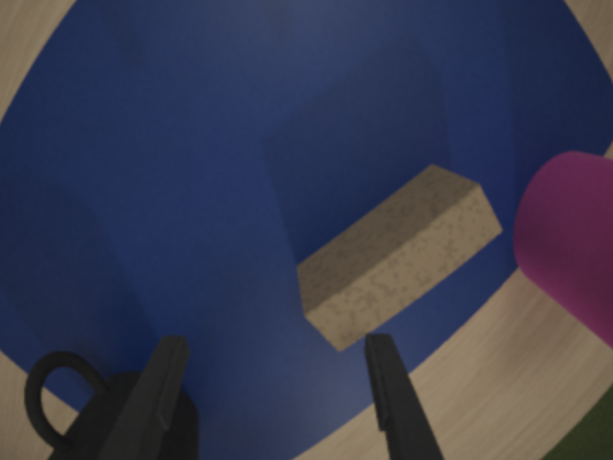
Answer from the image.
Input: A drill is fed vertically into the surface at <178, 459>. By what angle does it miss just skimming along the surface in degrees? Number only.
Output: 5
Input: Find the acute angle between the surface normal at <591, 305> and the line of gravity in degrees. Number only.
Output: 89
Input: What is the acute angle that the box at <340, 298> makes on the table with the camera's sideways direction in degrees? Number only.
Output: 37
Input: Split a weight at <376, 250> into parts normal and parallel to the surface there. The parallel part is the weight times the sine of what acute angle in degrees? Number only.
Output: 90
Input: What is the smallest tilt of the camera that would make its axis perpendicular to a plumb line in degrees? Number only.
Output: 70
